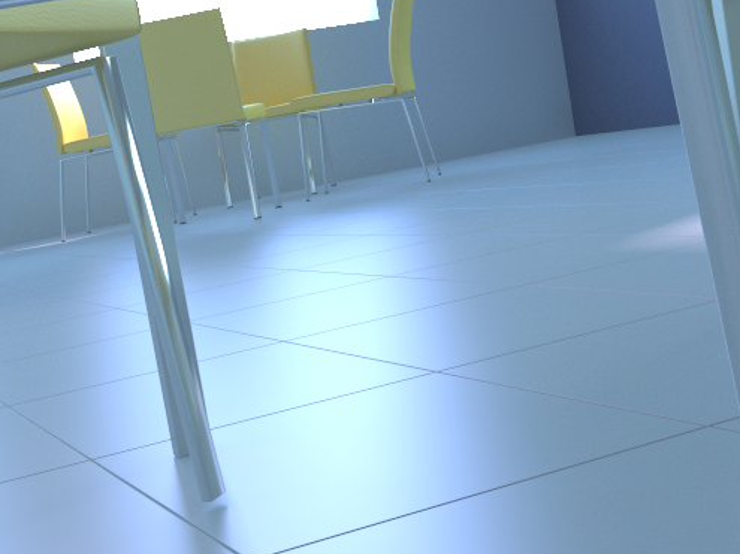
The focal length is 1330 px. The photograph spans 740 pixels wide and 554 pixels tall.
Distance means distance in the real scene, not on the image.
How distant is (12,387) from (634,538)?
1.07 meters

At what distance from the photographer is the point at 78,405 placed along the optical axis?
144cm

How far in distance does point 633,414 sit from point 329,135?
5180mm

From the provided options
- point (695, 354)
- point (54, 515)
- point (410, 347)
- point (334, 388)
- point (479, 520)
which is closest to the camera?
point (479, 520)

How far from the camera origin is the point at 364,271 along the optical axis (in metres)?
2.29

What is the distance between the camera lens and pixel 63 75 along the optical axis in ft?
3.03

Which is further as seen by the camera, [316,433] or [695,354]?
[695,354]

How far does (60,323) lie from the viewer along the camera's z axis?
7.43ft

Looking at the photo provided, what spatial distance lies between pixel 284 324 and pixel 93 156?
3685 millimetres

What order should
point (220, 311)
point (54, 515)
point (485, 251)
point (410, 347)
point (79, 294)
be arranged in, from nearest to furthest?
point (54, 515), point (410, 347), point (220, 311), point (485, 251), point (79, 294)

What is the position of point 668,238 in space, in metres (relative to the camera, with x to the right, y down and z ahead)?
(0.45, -0.06, 2.05)

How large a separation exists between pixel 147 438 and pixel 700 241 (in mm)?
1031

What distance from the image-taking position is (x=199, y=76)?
4324 mm

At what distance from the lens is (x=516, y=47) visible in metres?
6.56

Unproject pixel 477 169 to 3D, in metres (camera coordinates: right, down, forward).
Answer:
(0.41, -0.41, 5.11)

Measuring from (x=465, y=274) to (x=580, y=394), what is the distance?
92cm

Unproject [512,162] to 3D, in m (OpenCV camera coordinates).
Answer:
(0.55, -0.45, 5.23)

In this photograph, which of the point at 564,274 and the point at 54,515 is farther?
the point at 564,274

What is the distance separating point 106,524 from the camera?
94 centimetres

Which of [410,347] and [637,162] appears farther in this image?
[637,162]

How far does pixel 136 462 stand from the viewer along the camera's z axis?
1.12 meters

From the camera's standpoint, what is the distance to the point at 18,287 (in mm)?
3195

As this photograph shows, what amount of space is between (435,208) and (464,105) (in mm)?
3051
